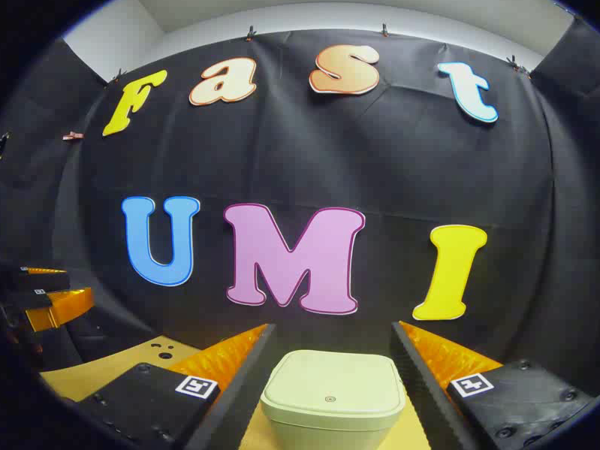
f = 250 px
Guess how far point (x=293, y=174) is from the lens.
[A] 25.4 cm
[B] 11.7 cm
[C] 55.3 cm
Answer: [C] 55.3 cm
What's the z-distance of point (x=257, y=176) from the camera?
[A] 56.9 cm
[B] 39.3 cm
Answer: [A] 56.9 cm
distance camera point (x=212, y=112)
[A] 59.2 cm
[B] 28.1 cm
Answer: [A] 59.2 cm
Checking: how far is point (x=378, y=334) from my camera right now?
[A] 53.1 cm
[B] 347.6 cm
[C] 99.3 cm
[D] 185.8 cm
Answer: [A] 53.1 cm
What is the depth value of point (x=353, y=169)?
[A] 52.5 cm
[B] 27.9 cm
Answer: [A] 52.5 cm
